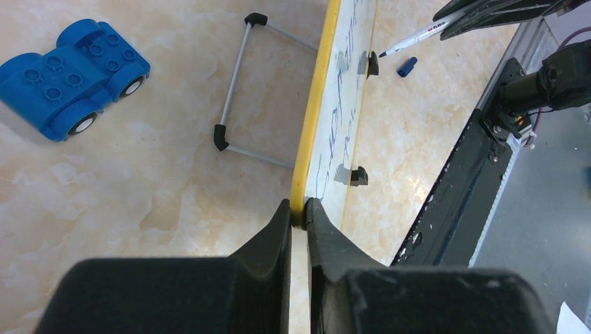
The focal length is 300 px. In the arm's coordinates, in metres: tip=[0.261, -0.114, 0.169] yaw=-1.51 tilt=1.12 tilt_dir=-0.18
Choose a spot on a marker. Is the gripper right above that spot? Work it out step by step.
Marker: at (440, 24)
Where the gripper would land: (228, 215)
Gap right in the picture ≈ 0.144 m
Gap up in the picture ≈ 0.162 m
Picture right, in the arm's axes = (cos(yaw), sin(yaw)) = (cos(-1.51), sin(-1.51)) = (0.061, -0.998)
Picture up, in the arm's axes = (-sin(yaw), cos(yaw)) = (0.998, 0.061)
Move = gap right · picture right + gap up · picture up = 0.144 · (0.061, -0.998) + 0.162 · (0.998, 0.061) = (0.170, -0.134) m
Target = tip + move = (0.261, -0.114) + (0.170, -0.134) = (0.431, -0.248) m
Length of the move = √(0.170² + (-0.134)²) = 0.216 m
Lined up (within 0.02 m)? 0.216 ≥ 0.02, so no
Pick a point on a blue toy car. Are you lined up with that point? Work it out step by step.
Blue toy car: at (60, 85)
Where the gripper would land: (228, 215)
Gap right in the picture ≈ -0.132 m
Gap up in the picture ≈ 0.087 m
Picture right, in the arm's axes = (cos(yaw), sin(yaw)) = (cos(-1.51), sin(-1.51)) = (0.061, -0.998)
Picture up, in the arm's axes = (-sin(yaw), cos(yaw)) = (0.998, 0.061)
Move = gap right · picture right + gap up · picture up = -0.132 · (0.061, -0.998) + 0.087 · (0.998, 0.061) = (0.079, 0.137) m
Target = tip + move = (0.261, -0.114) + (0.079, 0.137) = (0.340, 0.023) m
Length of the move = √(0.079² + 0.137²) = 0.158 m
Lined up (within 0.02 m)? 0.158 ≥ 0.02, so no
